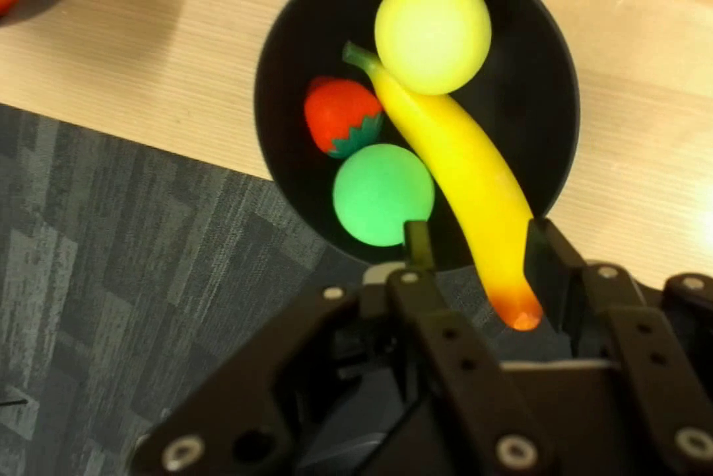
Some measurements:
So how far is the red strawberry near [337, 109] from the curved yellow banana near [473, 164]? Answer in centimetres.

9.4 cm

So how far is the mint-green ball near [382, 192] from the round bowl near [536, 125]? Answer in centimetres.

9.7 cm

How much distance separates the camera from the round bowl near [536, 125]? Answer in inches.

11.0 in

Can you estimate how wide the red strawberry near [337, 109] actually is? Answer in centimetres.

4.8 cm

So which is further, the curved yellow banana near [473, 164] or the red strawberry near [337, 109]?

the red strawberry

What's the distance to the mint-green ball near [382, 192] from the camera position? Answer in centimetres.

27.3 cm

